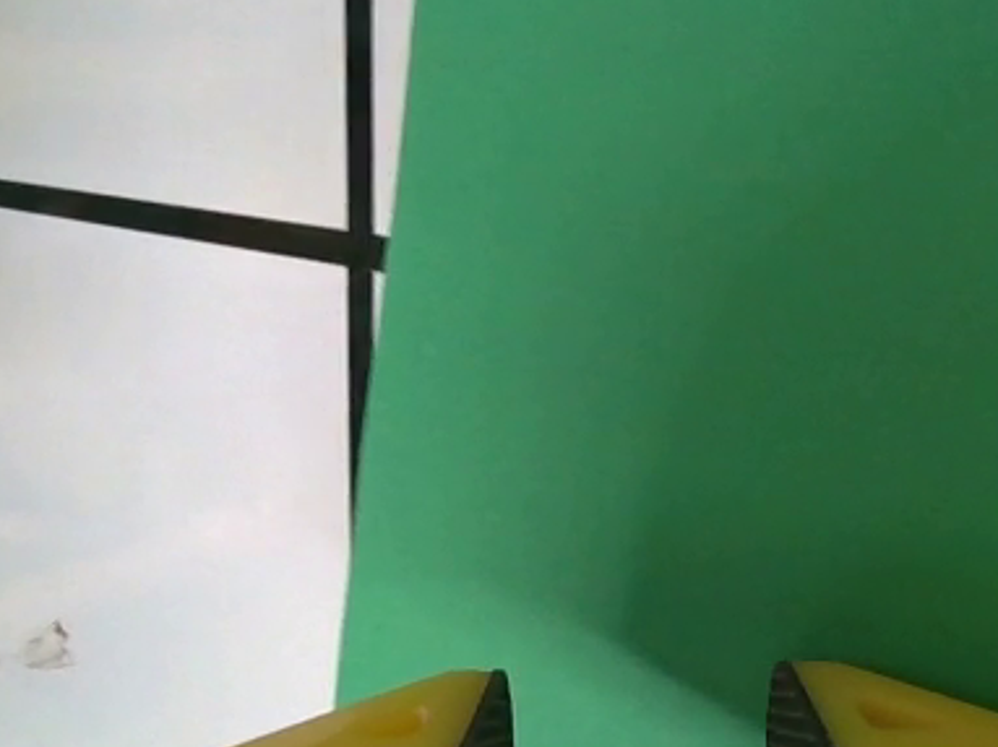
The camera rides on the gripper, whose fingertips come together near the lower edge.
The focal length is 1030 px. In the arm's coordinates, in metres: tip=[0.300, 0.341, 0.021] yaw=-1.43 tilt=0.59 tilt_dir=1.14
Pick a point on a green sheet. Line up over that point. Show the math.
Green sheet: at (923, 274)
Going straight down, the gripper lands at: (684, 679)
Error right in the image ≈ 0.023 m
Error up in the image ≈ 0.040 m
Image right, in the arm's axes = (cos(yaw), sin(yaw)) = (cos(-1.43), sin(-1.43)) = (0.140, -0.990)
Image up, in the arm's axes = (-sin(yaw), cos(yaw)) = (0.990, 0.140)
Move = error right × image right + error up × image up = 0.023 × (0.140, -0.990) + 0.040 × (0.990, 0.140) = (0.043, -0.017) m
Target = tip + move = (0.300, 0.341) + (0.043, -0.017) = (0.343, 0.324) m
Length of the move = √(0.043² + (-0.017)²) = 0.046 m
Lined up already (within 0.02 m)? 0.046 ≥ 0.02, so no
